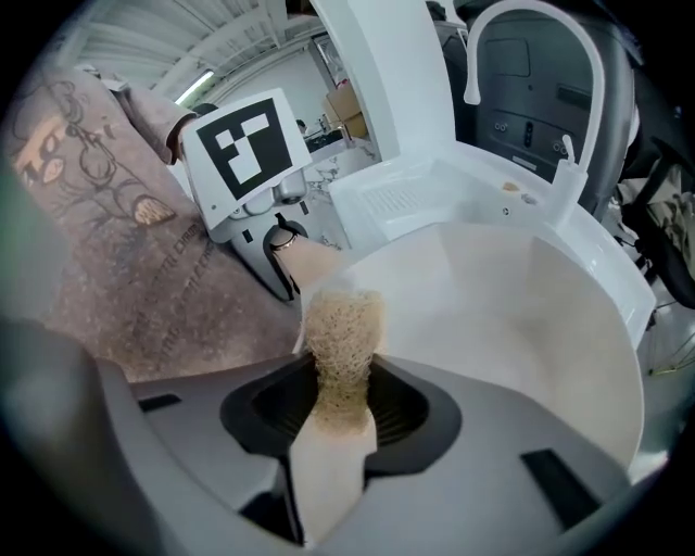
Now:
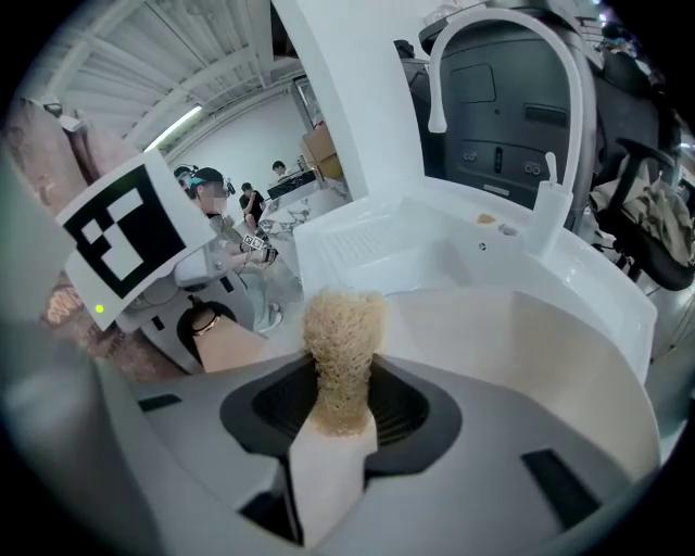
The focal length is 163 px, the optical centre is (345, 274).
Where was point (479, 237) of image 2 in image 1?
[503, 202]
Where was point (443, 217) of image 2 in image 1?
[472, 181]
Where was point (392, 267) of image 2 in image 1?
[423, 222]
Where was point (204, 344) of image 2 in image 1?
[288, 260]
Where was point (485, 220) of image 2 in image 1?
[510, 188]
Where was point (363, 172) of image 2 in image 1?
[396, 132]
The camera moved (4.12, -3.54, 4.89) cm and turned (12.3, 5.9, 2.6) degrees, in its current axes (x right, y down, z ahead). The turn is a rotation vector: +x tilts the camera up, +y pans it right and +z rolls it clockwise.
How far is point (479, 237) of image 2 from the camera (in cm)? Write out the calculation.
Same point in image 1: (503, 202)
Lens distortion: too large to triangulate
Depth ≈ 28.0 cm
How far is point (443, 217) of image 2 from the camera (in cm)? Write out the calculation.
Same point in image 1: (472, 181)
Lens distortion: too large to triangulate
Depth ≈ 36.0 cm
